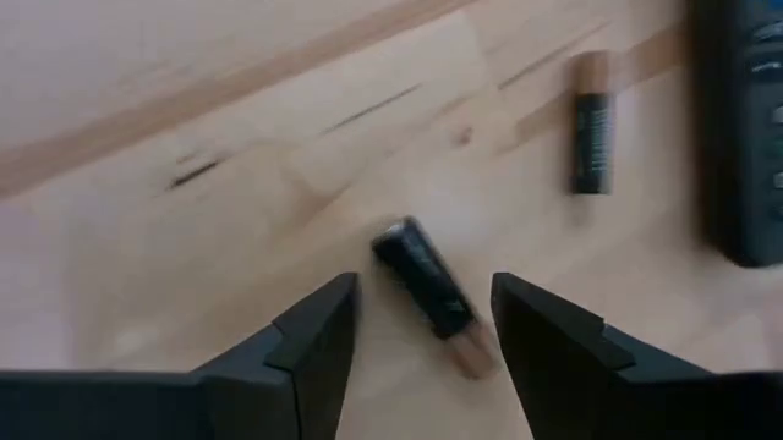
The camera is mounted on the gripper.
How far ahead of your fingertips is the black remote at (738, 25), counting only the way the gripper faces? Reply in plain English.
In the pointing direction, the distance still to close between the jaws and the black remote at (738, 25) is 35 millimetres.

In the gripper's own frame, what is the left/right and up/down move toward the black remote at (738, 25)? Reply in plain English.
To aim the arm at the black remote at (738, 25), jog it 93 millimetres right and 71 millimetres up.

